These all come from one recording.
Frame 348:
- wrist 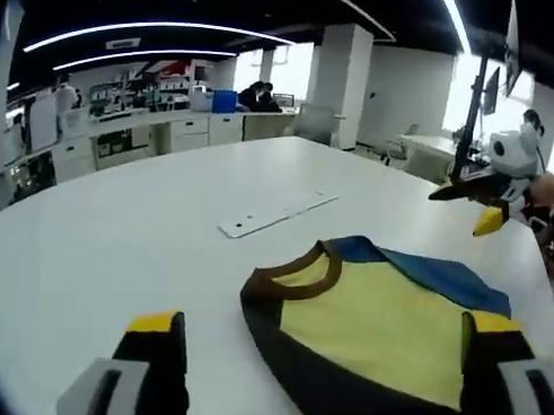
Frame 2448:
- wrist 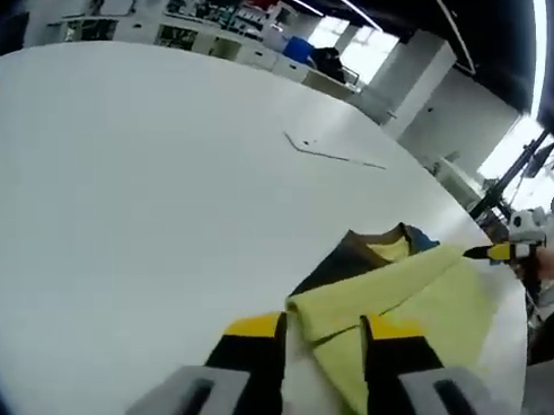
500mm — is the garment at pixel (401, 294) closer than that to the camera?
yes
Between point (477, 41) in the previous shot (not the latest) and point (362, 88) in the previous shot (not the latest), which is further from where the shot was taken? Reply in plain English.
From the camera's viewpoint, the farther of point (362, 88) in the previous shot (not the latest) and point (477, 41) in the previous shot (not the latest) is point (362, 88) in the previous shot (not the latest).
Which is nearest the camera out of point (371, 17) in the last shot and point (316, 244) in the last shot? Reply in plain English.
In the depth comparison of point (371, 17) in the last shot and point (316, 244) in the last shot, the closer one is point (316, 244) in the last shot.
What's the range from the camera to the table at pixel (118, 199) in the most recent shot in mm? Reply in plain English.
The distance from the camera to the table at pixel (118, 199) in the most recent shot is 167mm.
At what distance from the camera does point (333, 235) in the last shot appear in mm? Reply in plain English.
Measured from the camera, point (333, 235) in the last shot is 251mm away.
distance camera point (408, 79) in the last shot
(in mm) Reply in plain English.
In camera coordinates, point (408, 79) in the last shot has a depth of 3351mm.
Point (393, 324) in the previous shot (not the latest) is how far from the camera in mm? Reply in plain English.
The depth of point (393, 324) in the previous shot (not the latest) is 226mm.
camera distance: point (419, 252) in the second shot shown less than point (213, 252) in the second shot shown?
no
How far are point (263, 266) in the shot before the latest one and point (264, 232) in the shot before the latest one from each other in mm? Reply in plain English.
The segment joining point (263, 266) in the shot before the latest one and point (264, 232) in the shot before the latest one has a length of 91mm.
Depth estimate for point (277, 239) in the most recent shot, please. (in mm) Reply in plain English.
From where the picture was taken, point (277, 239) in the most recent shot is about 212mm away.
